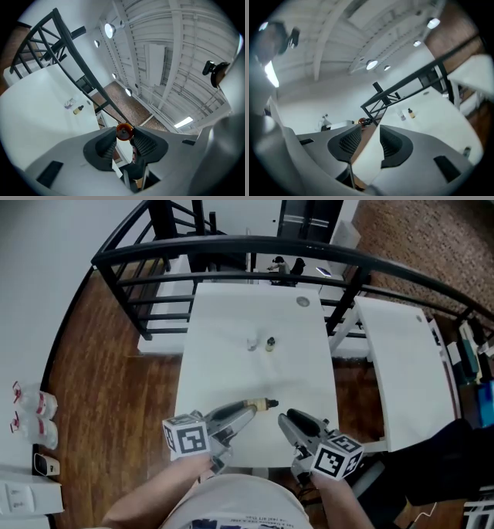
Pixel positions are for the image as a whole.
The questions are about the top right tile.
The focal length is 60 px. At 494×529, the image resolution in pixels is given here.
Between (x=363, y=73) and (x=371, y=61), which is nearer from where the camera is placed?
(x=371, y=61)

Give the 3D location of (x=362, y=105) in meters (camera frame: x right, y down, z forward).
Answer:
(-0.157, 0.194, 1.181)

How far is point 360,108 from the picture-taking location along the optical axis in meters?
2.773

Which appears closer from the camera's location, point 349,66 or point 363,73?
point 349,66

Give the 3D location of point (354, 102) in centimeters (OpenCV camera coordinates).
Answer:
(-75.3, 32.2, 272.2)

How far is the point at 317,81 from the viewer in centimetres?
184.9

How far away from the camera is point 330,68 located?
2221mm

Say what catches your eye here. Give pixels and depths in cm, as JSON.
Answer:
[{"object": "spotlight", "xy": [371, 63], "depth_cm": 218.1}]

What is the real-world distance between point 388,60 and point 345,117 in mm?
5787

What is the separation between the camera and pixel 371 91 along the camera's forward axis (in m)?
3.968

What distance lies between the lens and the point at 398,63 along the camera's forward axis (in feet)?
15.075

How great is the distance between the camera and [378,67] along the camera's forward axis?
18.440 ft

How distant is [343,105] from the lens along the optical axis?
2307mm

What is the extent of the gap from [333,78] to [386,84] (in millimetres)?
4870

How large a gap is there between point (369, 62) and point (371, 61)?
0.081 m

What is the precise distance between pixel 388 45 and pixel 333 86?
3.990 m

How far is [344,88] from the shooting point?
8.727 ft

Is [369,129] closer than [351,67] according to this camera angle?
Yes
